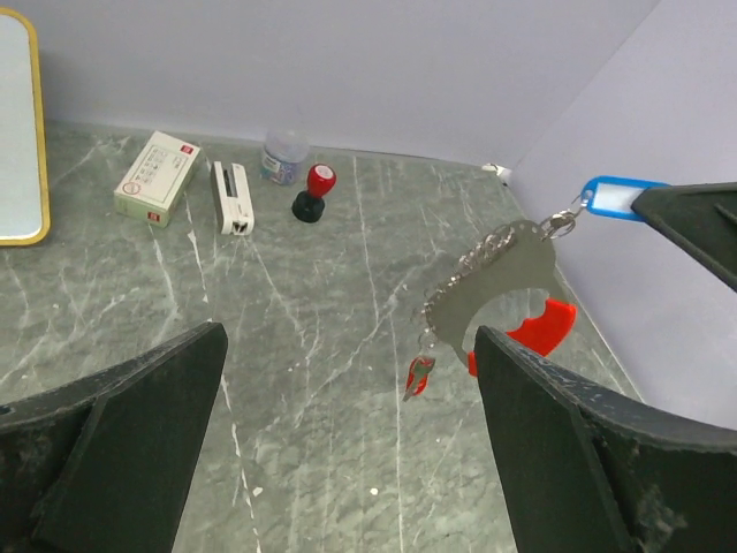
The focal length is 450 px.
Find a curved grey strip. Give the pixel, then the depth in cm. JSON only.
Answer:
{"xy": [507, 282], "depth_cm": 30.7}

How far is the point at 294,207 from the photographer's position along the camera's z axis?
0.598 metres

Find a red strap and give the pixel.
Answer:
[540, 332]

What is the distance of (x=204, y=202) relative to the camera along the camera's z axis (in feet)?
1.806

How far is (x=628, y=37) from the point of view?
0.728 metres

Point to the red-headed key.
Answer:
(417, 376)

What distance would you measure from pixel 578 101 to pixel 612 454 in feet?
2.918

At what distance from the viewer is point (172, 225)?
1.680 feet

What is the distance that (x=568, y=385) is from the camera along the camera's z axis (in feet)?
0.309

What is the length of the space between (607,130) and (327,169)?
517 mm

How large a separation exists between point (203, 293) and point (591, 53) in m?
0.716

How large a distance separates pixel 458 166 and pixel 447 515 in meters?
0.613

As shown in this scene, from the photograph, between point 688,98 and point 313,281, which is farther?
point 688,98

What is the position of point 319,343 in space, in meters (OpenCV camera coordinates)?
(-0.053, 0.072, 0.503)

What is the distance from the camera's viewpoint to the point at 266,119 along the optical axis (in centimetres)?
65.6

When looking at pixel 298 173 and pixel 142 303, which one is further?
pixel 298 173

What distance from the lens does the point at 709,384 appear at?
0.654 m

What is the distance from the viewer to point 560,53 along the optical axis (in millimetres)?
718

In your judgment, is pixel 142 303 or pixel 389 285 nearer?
pixel 142 303

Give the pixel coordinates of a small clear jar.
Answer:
[282, 156]

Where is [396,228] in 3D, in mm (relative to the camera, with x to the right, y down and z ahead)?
(44, -76, 673)
